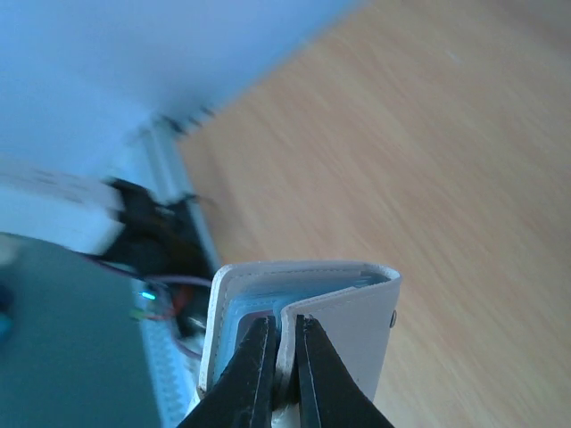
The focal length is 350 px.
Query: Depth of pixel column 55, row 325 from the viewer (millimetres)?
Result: About 538 millimetres
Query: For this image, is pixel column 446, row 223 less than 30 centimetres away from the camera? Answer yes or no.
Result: No
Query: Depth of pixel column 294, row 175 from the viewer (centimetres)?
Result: About 47 centimetres
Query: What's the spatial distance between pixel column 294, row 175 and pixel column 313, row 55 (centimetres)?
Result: About 21 centimetres
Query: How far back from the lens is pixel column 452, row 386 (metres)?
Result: About 0.30 metres
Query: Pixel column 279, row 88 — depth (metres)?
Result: About 0.55 metres
